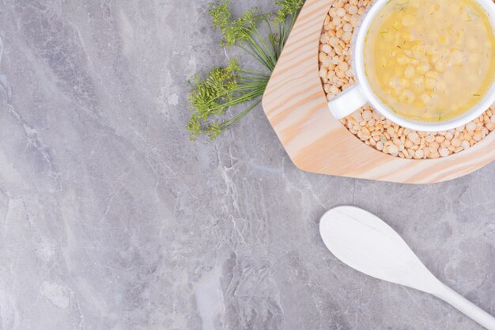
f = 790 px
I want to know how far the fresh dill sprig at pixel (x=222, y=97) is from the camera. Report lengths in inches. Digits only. 25.7
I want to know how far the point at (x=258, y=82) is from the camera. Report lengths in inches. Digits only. 25.3
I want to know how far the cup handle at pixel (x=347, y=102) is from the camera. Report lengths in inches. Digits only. 20.5
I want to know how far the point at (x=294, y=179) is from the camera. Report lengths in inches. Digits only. 26.0
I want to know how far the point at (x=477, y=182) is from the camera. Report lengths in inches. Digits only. 25.6
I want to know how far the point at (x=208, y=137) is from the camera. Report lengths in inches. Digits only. 26.0
